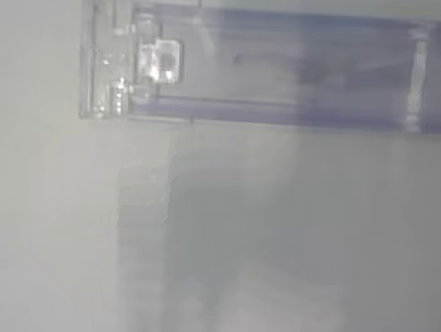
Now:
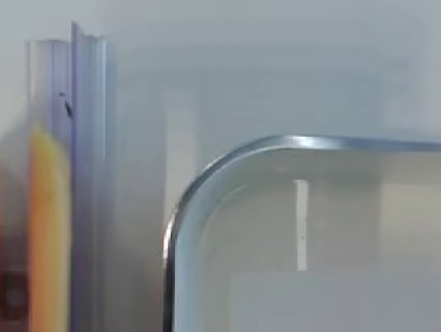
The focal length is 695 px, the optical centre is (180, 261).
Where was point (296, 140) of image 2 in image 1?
out of view
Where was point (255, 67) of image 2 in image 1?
out of view
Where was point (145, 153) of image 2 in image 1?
out of view
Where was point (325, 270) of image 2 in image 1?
out of view
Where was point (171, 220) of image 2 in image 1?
out of view
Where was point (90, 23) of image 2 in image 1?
out of view
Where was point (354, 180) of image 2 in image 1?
out of view
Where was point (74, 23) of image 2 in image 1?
out of view
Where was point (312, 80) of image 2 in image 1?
out of view
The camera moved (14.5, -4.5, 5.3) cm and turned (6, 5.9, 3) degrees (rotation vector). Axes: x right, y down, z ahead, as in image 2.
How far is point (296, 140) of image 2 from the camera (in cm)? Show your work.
Match in image 1: out of view, so can't triangulate
Depth by eye ≈ 17.2 cm
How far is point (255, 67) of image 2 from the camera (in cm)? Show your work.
Match in image 1: out of view, so can't triangulate
Depth by eye ≈ 18.5 cm
